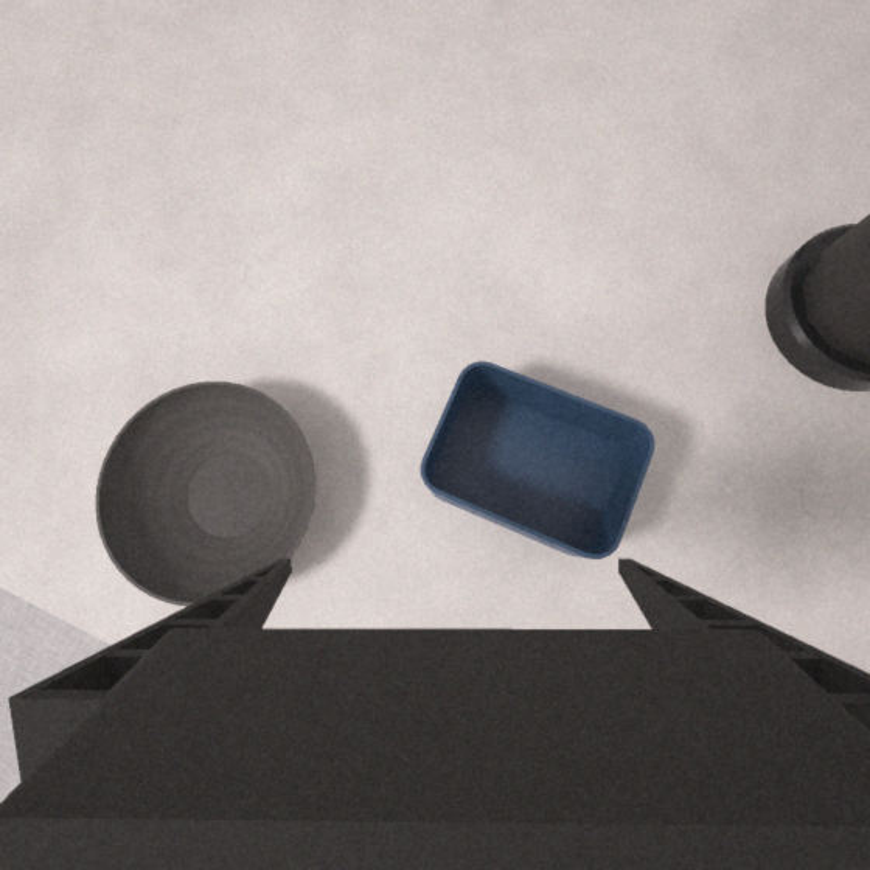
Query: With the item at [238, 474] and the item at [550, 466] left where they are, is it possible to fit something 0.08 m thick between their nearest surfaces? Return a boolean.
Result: False
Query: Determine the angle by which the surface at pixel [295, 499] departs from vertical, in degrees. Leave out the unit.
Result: 53
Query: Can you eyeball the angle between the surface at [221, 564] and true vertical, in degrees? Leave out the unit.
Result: 57
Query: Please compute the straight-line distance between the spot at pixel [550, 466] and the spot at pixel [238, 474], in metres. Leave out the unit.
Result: 0.17
